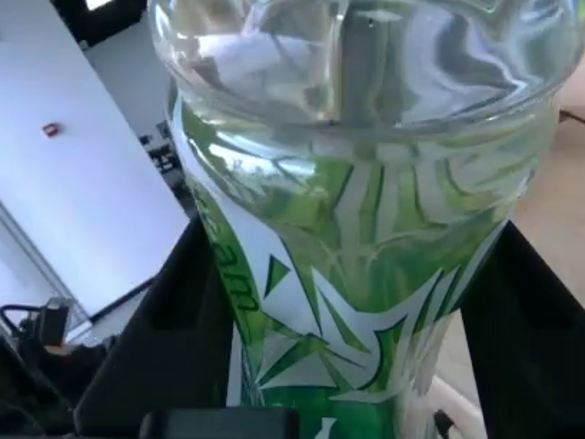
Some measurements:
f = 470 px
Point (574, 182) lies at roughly 52.6 centimetres from the camera.
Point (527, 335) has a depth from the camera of 7.7 centimetres.
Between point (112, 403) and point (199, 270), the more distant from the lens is point (199, 270).
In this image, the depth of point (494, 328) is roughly 8.7 centimetres.
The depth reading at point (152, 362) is 7.6 centimetres.
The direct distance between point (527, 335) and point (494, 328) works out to 1.0 centimetres.
